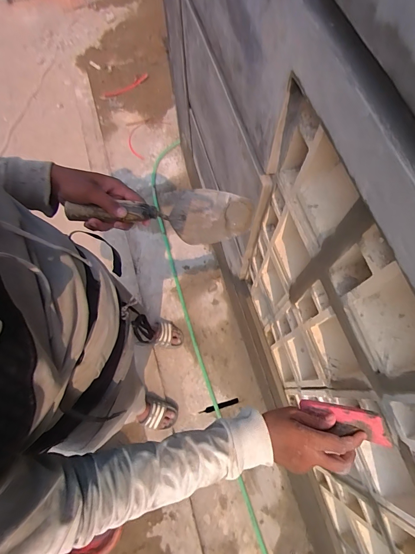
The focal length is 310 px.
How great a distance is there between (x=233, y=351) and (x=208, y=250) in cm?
59.5

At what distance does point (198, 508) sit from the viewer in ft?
4.312

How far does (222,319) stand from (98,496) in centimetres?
126.2

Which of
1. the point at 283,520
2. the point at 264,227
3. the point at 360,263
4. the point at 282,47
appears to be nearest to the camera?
the point at 282,47

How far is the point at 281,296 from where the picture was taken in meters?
0.795

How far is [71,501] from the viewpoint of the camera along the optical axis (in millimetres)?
343

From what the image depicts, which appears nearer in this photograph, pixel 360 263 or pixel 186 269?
pixel 360 263

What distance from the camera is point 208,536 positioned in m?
1.283

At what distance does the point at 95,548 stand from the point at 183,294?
1084mm

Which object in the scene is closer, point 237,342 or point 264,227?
point 264,227

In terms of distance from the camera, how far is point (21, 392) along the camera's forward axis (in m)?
0.277

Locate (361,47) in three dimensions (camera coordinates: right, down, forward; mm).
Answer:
(136, -202, 270)

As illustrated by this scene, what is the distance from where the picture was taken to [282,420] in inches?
17.54

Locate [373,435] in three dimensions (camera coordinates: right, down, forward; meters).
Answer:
(0.227, 0.218, 0.420)

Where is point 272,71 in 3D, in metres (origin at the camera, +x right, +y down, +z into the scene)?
(0.096, -0.306, 0.456)

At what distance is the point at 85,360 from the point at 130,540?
118.3 cm

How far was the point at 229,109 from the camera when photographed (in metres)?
0.711

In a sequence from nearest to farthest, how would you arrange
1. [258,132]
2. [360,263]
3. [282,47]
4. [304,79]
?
[304,79] → [282,47] → [360,263] → [258,132]

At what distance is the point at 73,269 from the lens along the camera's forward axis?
1.258 feet

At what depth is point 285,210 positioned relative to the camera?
1.970ft

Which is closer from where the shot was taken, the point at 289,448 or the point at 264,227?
the point at 289,448

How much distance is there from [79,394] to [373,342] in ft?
1.354

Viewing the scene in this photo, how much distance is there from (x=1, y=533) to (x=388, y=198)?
17.70 inches
